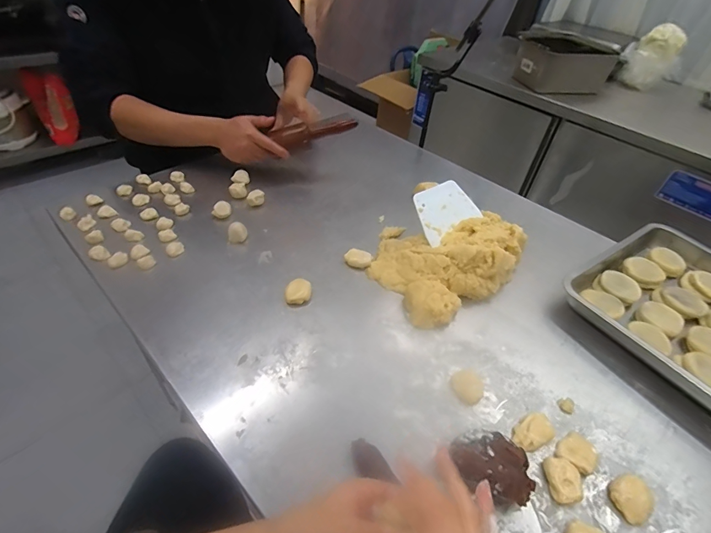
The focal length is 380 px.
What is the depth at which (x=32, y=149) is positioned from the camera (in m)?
1.832

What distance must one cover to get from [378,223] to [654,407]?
51.2cm

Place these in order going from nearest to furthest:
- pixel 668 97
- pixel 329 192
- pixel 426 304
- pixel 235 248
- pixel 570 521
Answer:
1. pixel 570 521
2. pixel 426 304
3. pixel 235 248
4. pixel 329 192
5. pixel 668 97

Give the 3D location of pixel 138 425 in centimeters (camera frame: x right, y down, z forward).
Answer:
(-71.6, 52.7, 125.0)

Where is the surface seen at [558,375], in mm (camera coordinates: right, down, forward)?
(286, 153, 532)

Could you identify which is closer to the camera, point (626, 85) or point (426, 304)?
point (426, 304)

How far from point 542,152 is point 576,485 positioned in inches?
57.76

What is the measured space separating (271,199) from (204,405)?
445mm

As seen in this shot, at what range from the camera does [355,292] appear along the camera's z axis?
0.623 m

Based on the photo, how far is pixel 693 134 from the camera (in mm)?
1496

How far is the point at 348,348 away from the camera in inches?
21.29

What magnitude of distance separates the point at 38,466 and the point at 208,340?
41.49 inches

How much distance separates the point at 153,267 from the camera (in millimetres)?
626

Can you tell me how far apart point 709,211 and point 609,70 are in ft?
2.142

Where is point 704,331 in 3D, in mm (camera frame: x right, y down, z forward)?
(533, 100, 578)

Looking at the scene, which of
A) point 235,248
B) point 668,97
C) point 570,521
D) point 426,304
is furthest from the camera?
point 668,97

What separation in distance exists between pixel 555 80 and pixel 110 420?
1983 millimetres

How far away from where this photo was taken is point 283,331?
1.801 feet

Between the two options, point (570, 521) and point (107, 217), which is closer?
point (570, 521)

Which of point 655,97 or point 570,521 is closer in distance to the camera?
point 570,521

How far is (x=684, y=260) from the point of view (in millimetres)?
720

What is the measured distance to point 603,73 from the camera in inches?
57.80

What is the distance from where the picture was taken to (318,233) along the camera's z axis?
2.349 feet
